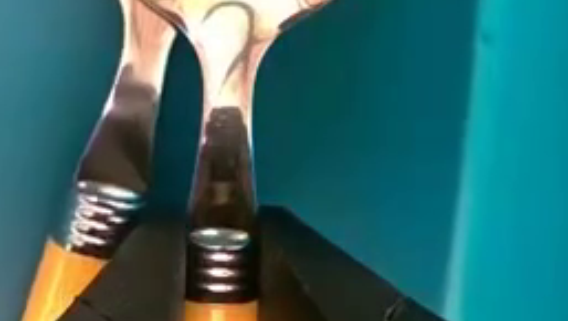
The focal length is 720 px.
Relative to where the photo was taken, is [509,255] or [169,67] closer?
[169,67]

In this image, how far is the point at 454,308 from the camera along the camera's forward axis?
13.9 centimetres

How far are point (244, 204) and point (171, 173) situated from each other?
0.055ft

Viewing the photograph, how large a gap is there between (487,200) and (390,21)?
36 millimetres

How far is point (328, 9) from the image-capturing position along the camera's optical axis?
117mm

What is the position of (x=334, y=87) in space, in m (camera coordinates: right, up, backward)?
(0.008, 0.012, -0.120)

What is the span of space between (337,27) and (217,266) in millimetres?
44

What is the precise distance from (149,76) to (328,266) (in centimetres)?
3.7

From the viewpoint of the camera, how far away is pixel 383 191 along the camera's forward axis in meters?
0.127

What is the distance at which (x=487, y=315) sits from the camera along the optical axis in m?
0.136

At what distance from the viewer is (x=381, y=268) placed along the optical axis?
13.1 centimetres

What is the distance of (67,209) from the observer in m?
0.103

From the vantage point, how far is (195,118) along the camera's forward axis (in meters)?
0.111

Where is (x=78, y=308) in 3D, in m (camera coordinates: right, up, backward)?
(-0.021, -0.015, -0.071)

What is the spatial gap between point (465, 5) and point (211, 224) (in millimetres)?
57

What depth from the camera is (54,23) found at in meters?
0.103

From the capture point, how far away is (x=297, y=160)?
122mm

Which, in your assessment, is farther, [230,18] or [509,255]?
[509,255]

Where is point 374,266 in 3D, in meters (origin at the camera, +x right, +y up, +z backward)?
(0.015, -0.018, -0.131)

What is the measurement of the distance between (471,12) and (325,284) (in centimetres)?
6.3
